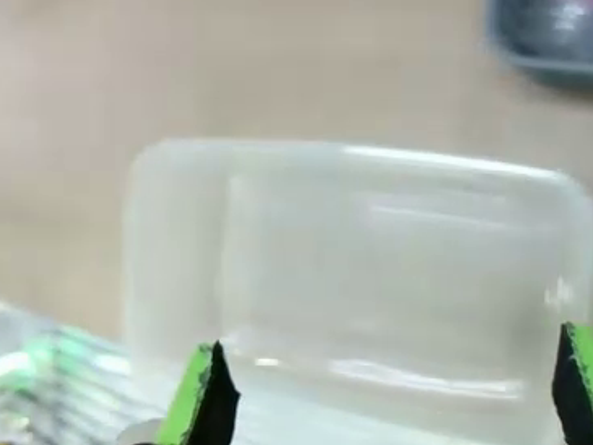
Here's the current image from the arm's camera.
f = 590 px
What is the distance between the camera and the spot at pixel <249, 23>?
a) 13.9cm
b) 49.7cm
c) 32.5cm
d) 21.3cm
b
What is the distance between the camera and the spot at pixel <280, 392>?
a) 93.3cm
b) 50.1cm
b
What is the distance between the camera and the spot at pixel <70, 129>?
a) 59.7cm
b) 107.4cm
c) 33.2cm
a
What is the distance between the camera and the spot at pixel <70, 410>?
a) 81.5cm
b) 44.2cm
a
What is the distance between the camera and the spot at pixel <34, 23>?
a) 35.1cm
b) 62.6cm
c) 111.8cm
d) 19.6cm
b
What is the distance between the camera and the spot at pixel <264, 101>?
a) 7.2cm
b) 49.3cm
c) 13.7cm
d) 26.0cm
b
